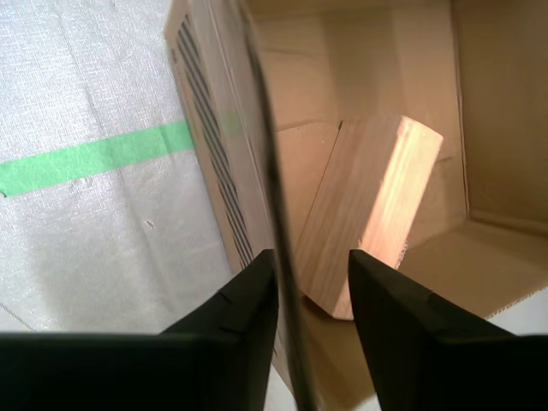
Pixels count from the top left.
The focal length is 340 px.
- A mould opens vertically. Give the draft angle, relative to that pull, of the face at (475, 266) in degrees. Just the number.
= 5
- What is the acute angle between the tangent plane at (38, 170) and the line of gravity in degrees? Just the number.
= 89
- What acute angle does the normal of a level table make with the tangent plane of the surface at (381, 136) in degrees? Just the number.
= 11
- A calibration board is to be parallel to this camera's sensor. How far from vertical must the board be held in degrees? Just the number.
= 69
